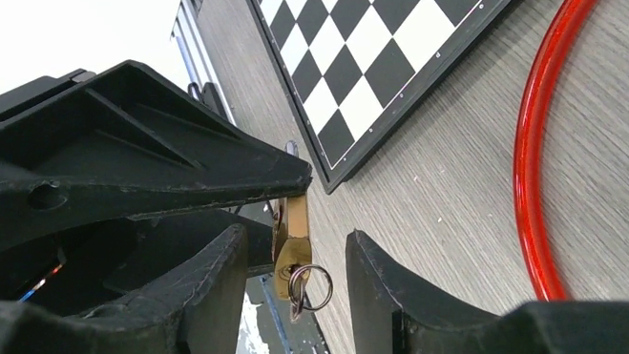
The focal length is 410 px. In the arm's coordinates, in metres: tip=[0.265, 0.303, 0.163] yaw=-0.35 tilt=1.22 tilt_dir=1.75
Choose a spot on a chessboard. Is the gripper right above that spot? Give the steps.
Chessboard: at (371, 20)
Going straight down, the gripper lands at: (296, 233)
Offset right in the image: about -0.084 m (measured parallel to the ground, though from here the point appears right of the landing spot)
Offset up in the image: about 0.146 m
Image right, in the arm's axes = (cos(yaw), sin(yaw)) = (cos(-0.35), sin(-0.35)) = (0.939, -0.343)
Image up, in the arm's axes = (-sin(yaw), cos(yaw)) = (0.343, 0.939)
Move = offset right * image right + offset up * image up = -0.084 * (0.939, -0.343) + 0.146 * (0.343, 0.939) = (-0.029, 0.166) m
New position = tip + move = (0.265, 0.303) + (-0.029, 0.166) = (0.236, 0.469) m
Length of the move = sqrt((-0.029)^2 + 0.166^2) = 0.169 m
Lined up (within 0.02 m)? 0.169 >= 0.02, so no
